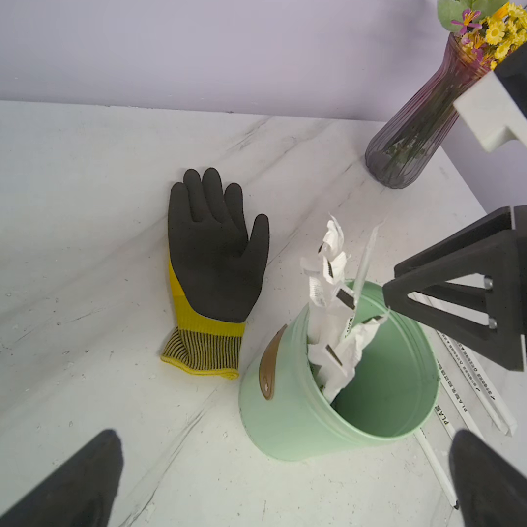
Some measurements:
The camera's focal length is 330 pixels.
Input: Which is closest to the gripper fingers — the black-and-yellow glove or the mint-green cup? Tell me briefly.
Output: Nearer: the mint-green cup
